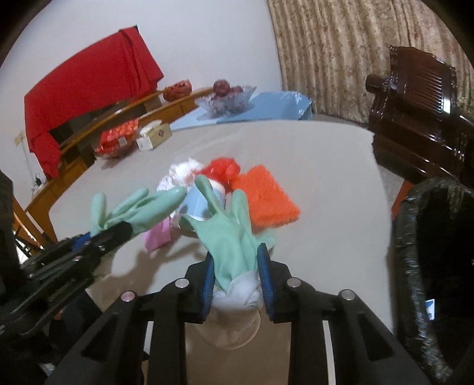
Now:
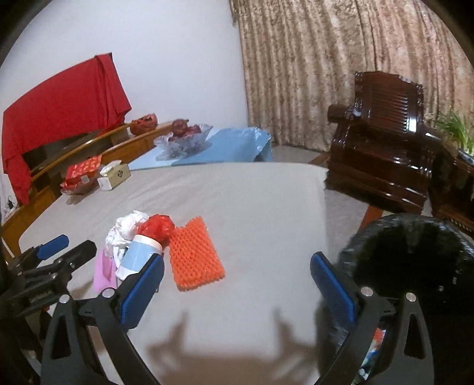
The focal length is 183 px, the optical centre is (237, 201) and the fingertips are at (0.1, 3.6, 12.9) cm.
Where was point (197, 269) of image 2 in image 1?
[270, 208]
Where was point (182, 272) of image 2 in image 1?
[254, 211]
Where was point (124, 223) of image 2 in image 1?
[178, 170]
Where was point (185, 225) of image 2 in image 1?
[248, 172]
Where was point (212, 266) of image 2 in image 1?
[286, 206]
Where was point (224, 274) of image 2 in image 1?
[299, 213]
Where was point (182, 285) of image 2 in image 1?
[257, 222]
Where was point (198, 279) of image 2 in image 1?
[273, 217]
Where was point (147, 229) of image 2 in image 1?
[211, 171]
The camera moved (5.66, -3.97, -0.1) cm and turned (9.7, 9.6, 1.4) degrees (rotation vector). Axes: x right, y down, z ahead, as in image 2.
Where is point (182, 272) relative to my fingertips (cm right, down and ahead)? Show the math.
Same point in image 1: (254, 211)
Lens distortion: too large to triangulate
Estimated depth ≈ 21.6 cm
Right of the camera ≈ -7.1 cm
Down from the camera ≈ 9.1 cm
From the fingertips = (right, down, depth) − fingertips = (-7.1, 9.1, 21.6) − (0.1, 3.6, 12.9) = (-7.2, 5.5, 8.7) cm
Between the fingers? no
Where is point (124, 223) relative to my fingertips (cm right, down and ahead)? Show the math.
Same point in image 1: (178, 170)
Lens distortion: too large to triangulate
Estimated depth ≈ 27.5 cm
Right of the camera ≈ -19.9 cm
Down from the camera ≈ 3.8 cm
From the fingertips = (right, down, depth) − fingertips = (-19.9, 3.8, 27.5) − (0.1, 3.6, 12.9) = (-20.0, 0.2, 14.6) cm
Between the fingers? no
